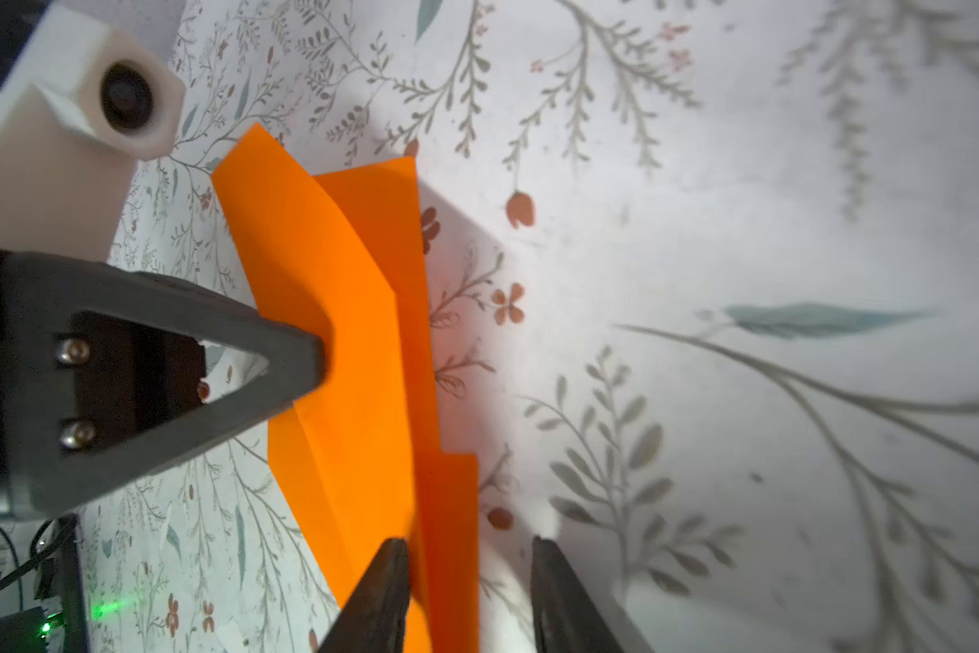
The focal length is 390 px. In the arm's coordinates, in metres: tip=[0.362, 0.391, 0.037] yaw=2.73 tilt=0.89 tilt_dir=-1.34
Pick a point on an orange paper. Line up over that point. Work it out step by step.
Orange paper: at (328, 238)
Spot straight below the gripper: (499, 546)
Error right in the image ≈ -0.042 m
Error up in the image ≈ 0.084 m
Image right, in the arm's axes = (cos(yaw), sin(yaw)) = (cos(2.73), sin(2.73)) = (-0.916, 0.400)
Image up, in the arm's axes = (-sin(yaw), cos(yaw)) = (-0.400, -0.916)
Move = error right × image right + error up × image up = -0.042 × (-0.916, 0.400) + 0.084 × (-0.400, -0.916) = (0.005, -0.094) m
Target = tip + move = (0.362, 0.391) + (0.005, -0.094) = (0.367, 0.297) m
Length of the move = √(0.005² + (-0.094)²) = 0.094 m
Lined up before the move (within 0.02 m)? 0.094 ≥ 0.02, so no
